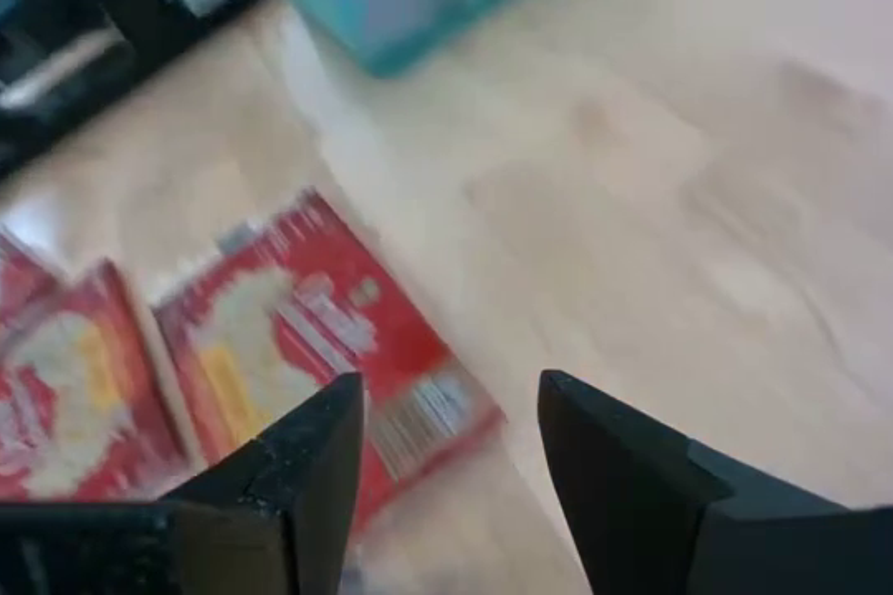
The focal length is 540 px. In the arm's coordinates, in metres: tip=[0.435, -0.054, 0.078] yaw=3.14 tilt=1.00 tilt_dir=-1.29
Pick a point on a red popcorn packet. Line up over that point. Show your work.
Red popcorn packet: pixel (293, 314)
Where the gripper would land: (533, 487)
Offset right in the image ≈ -0.092 m
Offset up in the image ≈ 0.080 m
Image right, in the arm's axes = (cos(yaw), sin(yaw)) = (cos(3.14), sin(3.14)) = (-1.000, 0.002)
Image up, in the arm's axes = (-sin(yaw), cos(yaw)) = (-0.002, -1.000)
Move = offset right * image right + offset up * image up = -0.092 * (-1.000, 0.002) + 0.080 * (-0.002, -1.000) = (0.092, -0.080) m
Target = tip + move = (0.435, -0.054) + (0.092, -0.080) = (0.527, -0.134) m
Distance to move = sqrt(0.092^2 + (-0.080)^2) = 0.122 m
Already lined up (within 0.02 m)? 0.122 >= 0.02, so no
